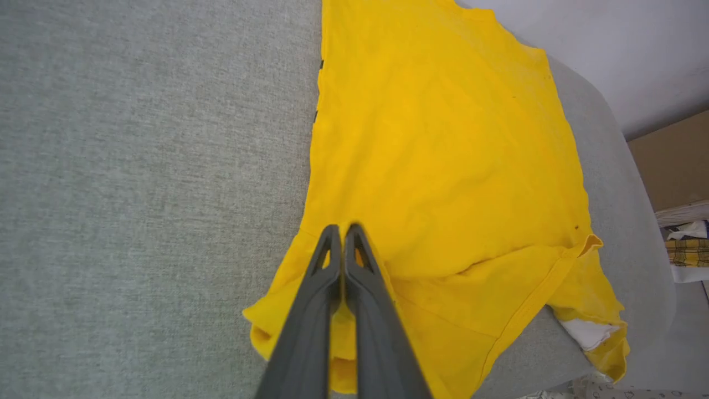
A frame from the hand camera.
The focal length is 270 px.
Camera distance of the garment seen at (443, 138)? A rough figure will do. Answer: The estimated depth of the garment seen at (443, 138) from the camera is 9 inches.
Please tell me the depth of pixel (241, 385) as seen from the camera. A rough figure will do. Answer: The distance from the camera to pixel (241, 385) is 5 inches.
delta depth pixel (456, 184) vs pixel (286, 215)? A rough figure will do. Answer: From the viewpoint, pixel (456, 184) is farther than pixel (286, 215) by approximately 2 inches.
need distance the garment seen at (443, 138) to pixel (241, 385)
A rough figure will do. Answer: The garment seen at (443, 138) and pixel (241, 385) are 8 inches apart.
